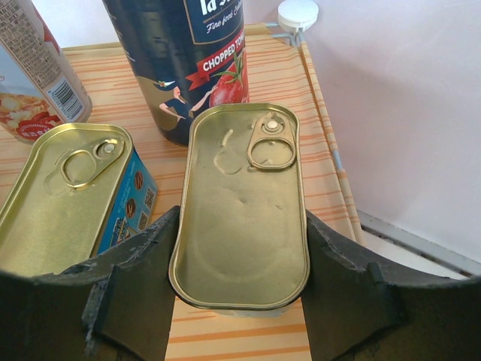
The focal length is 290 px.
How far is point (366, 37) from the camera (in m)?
0.264
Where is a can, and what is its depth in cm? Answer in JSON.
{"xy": [84, 192], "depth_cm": 14.0}
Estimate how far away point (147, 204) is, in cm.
17.4
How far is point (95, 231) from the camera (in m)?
0.129
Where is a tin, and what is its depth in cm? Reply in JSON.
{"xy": [239, 261], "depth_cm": 11.3}
